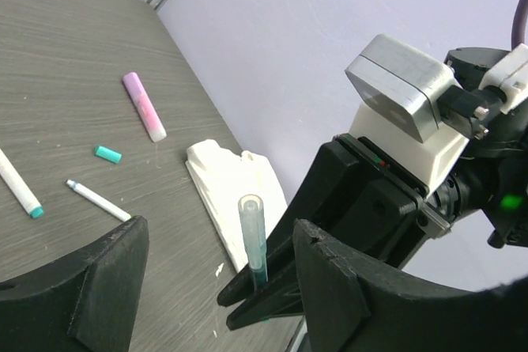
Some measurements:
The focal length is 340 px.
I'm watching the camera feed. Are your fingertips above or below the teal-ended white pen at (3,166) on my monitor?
below
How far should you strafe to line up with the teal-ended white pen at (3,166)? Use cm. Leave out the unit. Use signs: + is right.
-19.9
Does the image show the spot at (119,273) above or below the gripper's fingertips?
below
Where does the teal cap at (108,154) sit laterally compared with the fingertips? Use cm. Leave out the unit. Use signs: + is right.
-13.9
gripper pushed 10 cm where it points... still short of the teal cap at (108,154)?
yes
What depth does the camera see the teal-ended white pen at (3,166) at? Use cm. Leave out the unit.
30.7
